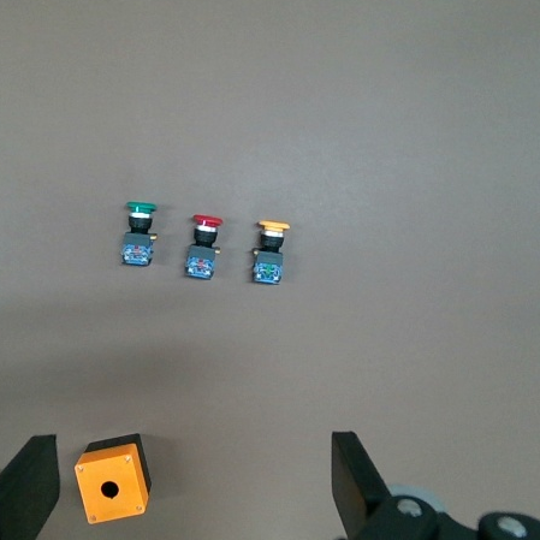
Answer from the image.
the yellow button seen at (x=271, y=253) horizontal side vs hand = right
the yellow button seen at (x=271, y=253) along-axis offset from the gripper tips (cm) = 42.5
